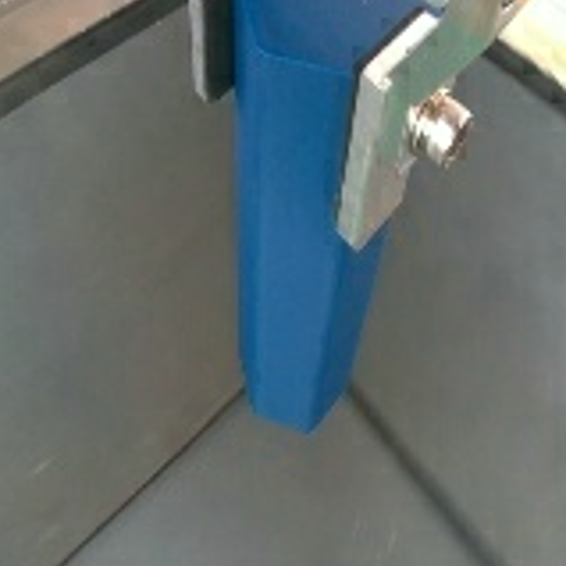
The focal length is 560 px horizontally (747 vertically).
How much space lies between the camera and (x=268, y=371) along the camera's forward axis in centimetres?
21.0

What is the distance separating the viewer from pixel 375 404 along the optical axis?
1.371ft

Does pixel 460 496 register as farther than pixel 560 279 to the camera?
Yes

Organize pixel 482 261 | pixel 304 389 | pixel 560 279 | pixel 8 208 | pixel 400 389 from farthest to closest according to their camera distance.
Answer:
pixel 400 389, pixel 482 261, pixel 560 279, pixel 8 208, pixel 304 389

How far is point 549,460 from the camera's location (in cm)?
35.9

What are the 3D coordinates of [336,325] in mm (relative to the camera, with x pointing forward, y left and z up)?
(185, -17, -10)

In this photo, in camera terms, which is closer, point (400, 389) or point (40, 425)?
point (40, 425)

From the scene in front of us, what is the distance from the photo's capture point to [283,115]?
0.13 m

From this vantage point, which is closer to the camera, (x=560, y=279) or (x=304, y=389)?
(x=304, y=389)

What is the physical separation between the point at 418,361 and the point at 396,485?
0.07m

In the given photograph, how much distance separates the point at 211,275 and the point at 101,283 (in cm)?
8.0

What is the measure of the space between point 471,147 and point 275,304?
10.19 inches

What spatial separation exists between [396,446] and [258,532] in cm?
11.0

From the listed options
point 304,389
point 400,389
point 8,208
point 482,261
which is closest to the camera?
point 304,389

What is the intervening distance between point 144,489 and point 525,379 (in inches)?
10.41

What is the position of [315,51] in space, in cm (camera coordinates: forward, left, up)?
(12.1, -0.7, 3.8)

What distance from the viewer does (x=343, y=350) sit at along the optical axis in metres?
0.21

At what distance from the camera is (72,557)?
1.231 ft

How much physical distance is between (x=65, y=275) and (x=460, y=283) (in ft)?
0.87

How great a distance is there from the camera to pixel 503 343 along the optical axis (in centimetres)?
37.5

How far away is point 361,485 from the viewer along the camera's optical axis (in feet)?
1.33

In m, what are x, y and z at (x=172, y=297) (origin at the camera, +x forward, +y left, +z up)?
(0.393, 0.078, -0.007)

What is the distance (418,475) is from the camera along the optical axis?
1.335ft
